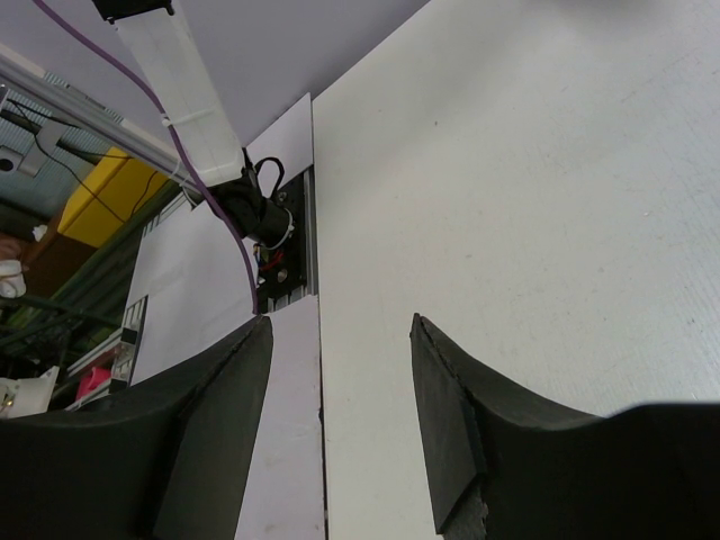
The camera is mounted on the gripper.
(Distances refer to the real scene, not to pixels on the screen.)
distance the spot at x=417, y=363 and the spot at x=437, y=398
3.1 centimetres
Camera distance of the spot at x=610, y=55?
A. 23.1 centimetres
B. 41.2 centimetres
B
is the spot at x=437, y=398 further away than 8 centimetres from cam
A. No
B. Yes
B
What's the z-distance of the spot at x=656, y=181 from the camera?
A. 104.6 centimetres
B. 72.0 centimetres
C. 49.6 centimetres
D. 34.1 centimetres
D
For my depth test, please say which of the spot at x=620, y=476 and the spot at x=417, y=363 is the farther object.
A. the spot at x=417, y=363
B. the spot at x=620, y=476
A
what is distance of the spot at x=45, y=268 to the camera
A. 427.2 centimetres
B. 1204.3 centimetres
C. 717.3 centimetres
D. 2022.2 centimetres
A
